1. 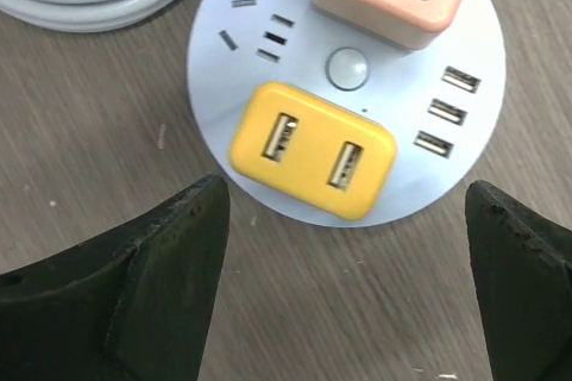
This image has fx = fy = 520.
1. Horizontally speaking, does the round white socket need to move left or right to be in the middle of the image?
left
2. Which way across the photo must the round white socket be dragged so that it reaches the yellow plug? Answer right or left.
left
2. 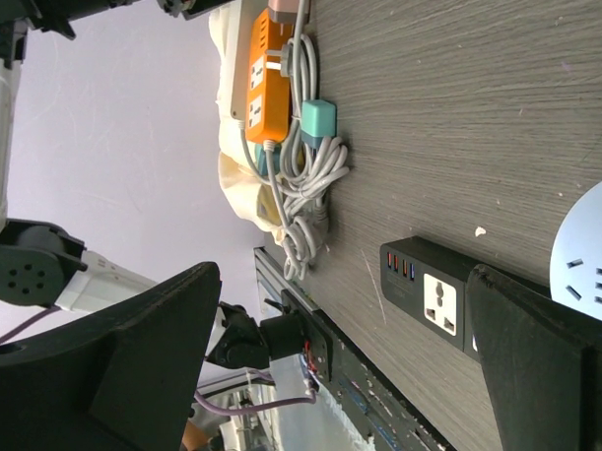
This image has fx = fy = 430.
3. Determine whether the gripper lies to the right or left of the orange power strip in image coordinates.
right
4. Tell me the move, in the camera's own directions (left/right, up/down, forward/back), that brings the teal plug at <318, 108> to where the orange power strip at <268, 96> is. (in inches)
left by 2.4 in, up by 1.1 in, forward by 2.0 in
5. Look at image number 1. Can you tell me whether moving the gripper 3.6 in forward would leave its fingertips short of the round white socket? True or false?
false
